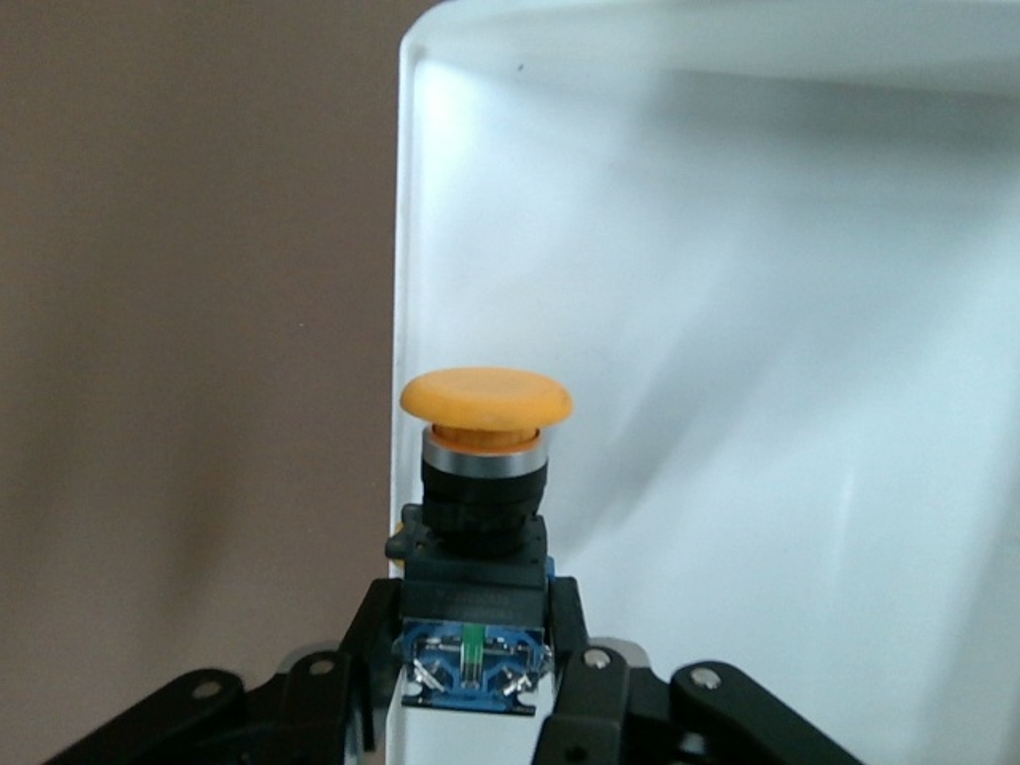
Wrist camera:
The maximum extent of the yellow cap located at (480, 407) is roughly 1.6 inches.
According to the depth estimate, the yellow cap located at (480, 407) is 5.8 inches from the camera.
